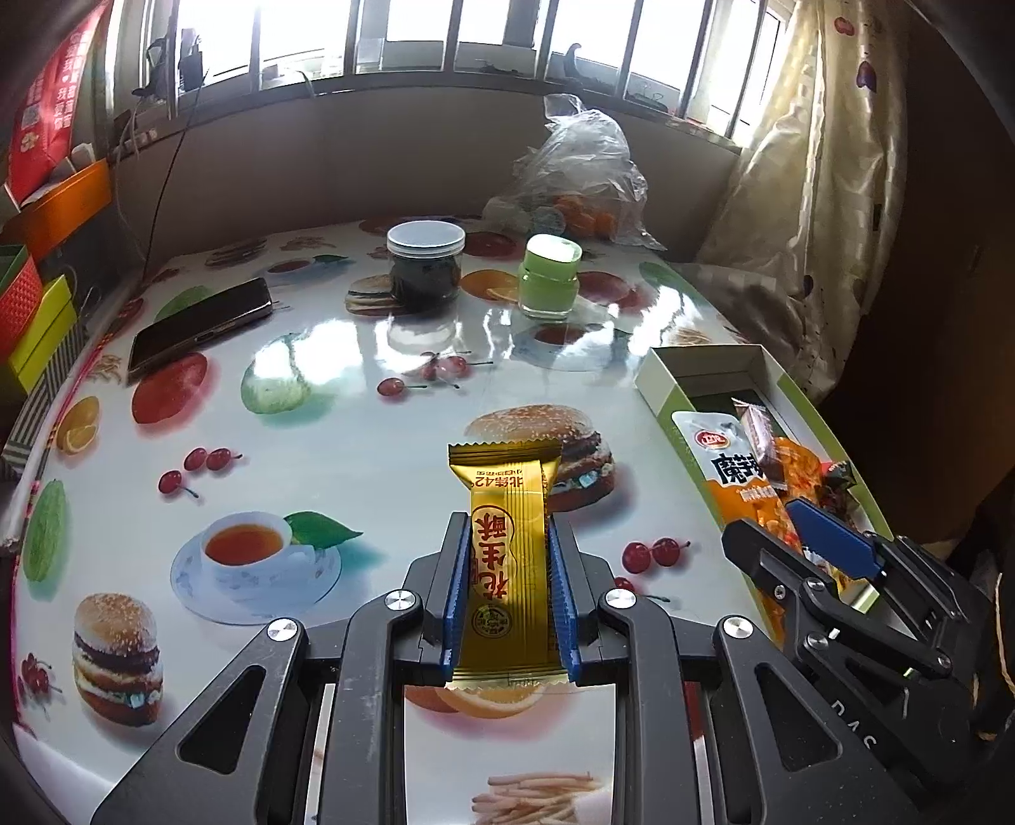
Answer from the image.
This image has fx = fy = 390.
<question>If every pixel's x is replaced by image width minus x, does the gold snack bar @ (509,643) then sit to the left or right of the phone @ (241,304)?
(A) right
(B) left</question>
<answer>B</answer>
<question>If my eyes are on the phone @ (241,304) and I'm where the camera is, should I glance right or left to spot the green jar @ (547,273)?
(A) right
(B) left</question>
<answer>A</answer>
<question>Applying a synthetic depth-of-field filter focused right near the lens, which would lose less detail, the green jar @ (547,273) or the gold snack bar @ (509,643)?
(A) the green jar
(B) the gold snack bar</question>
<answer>B</answer>
